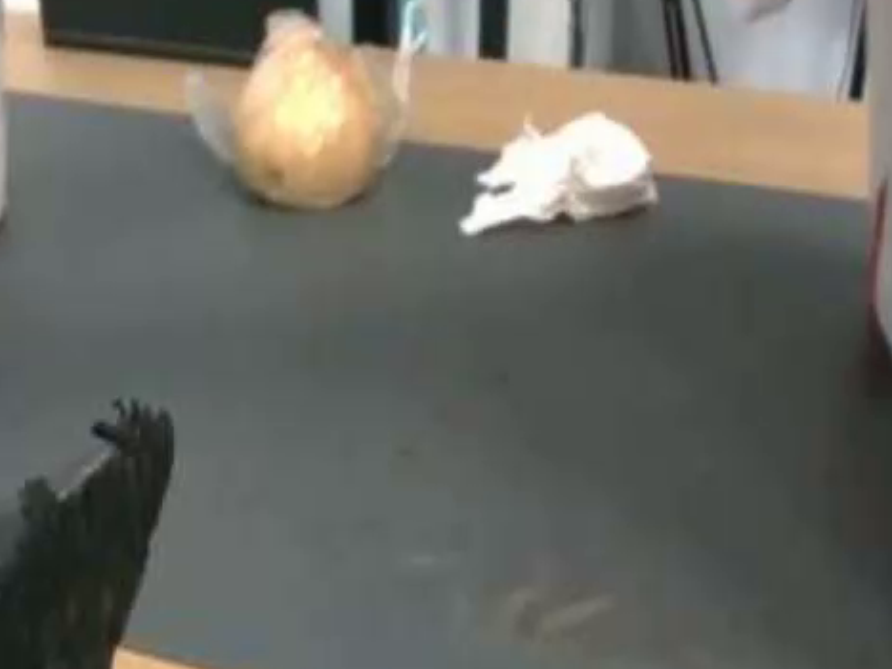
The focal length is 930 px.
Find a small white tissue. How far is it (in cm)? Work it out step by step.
Pixel: (581, 171)
Edges: (480, 184), (648, 156)
Span in the image = √((648 − 480)² + (184 − 156)²) = 170 px
Real span ≈ 9.0 cm
Distance = focal length × real span / span in the image = 930 × 9.0 / 170 = 49.2 cm
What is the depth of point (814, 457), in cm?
32.8
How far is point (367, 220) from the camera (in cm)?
48.0
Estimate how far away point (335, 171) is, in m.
0.48
